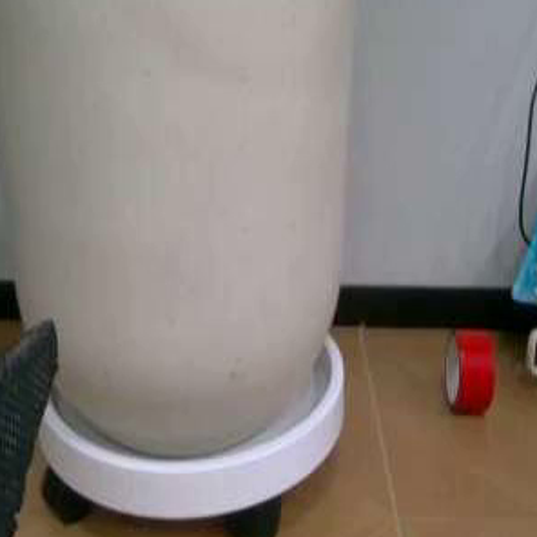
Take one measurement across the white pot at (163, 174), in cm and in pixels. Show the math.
Physical size ≈ 33.9 cm
Opposite edges: (2, 174), (343, 174)
Size in the image = 343 - 2 = 341 px
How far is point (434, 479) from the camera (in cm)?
74.9
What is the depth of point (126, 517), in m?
0.71
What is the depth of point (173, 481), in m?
0.59
